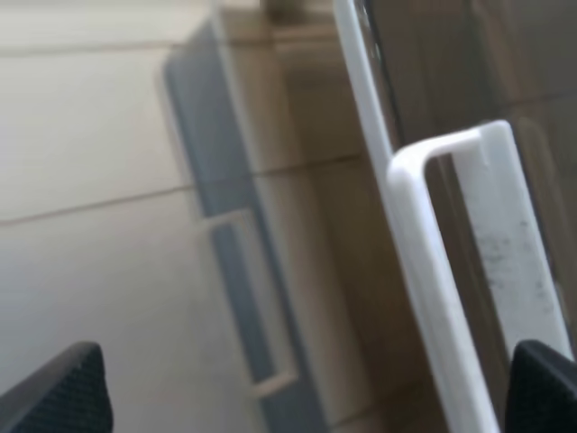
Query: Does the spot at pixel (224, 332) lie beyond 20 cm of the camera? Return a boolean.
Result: true
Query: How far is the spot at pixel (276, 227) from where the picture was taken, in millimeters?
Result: 379 mm
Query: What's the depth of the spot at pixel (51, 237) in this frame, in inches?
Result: 12.1 in
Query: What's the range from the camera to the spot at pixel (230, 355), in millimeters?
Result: 357 mm
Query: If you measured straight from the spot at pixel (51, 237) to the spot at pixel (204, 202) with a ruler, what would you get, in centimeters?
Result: 9.2 cm
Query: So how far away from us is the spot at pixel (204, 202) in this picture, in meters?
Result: 0.355 m
